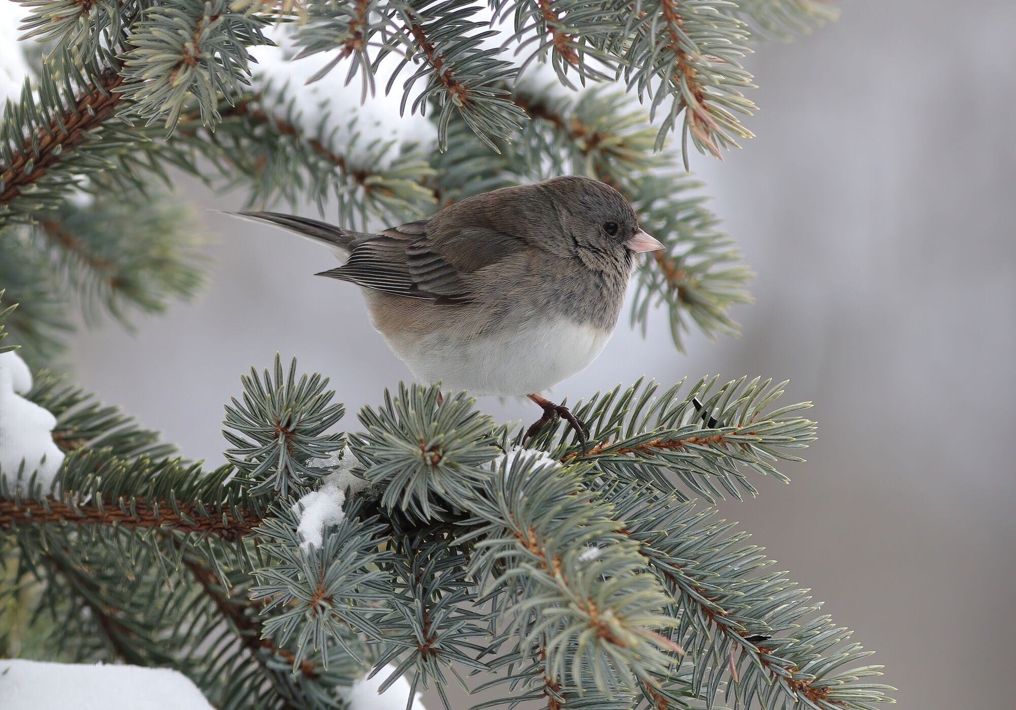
What's your best estimate of how long the gray bird @ column 497, row 285 is? Tell me briefly. Around 14.9 cm, longest side.
Give me the range from the camera to the gray bird @ column 497, row 285. Answer in a sentence. The camera is 37.8 cm from the gray bird @ column 497, row 285.
